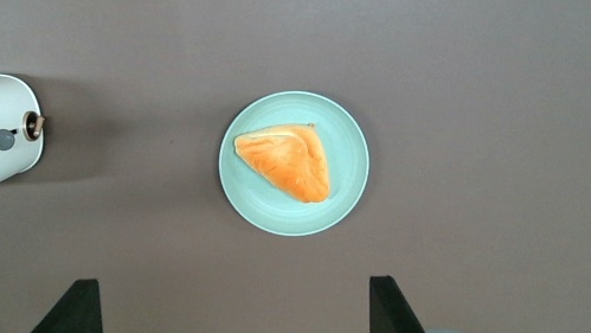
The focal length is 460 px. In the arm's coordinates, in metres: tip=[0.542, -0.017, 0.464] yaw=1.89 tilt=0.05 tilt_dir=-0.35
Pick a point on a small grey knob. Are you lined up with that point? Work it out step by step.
Small grey knob: pixel (0, 140)
Going straight down, the gripper lands at: (272, 100)
Error right in the picture: about -0.297 m
Error up in the picture: about -0.021 m
Picture right, in the arm's axes = (cos(yaw), sin(yaw)) = (cos(1.89), sin(1.89)) = (-0.314, 0.949)
Picture up, in the arm's axes = (-sin(yaw), cos(yaw)) = (-0.949, -0.314)
Move = error right * picture right + error up * picture up = -0.297 * (-0.314, 0.949) + (-0.021) * (-0.949, -0.314) = (0.113, -0.275) m
New position = tip + move = (0.542, -0.017) + (0.113, -0.275) = (0.655, -0.292) m
Distance to move = sqrt(0.113^2 + (-0.275)^2) = 0.297 m
Lined up (within 0.02 m)? 0.297 >= 0.02, so no
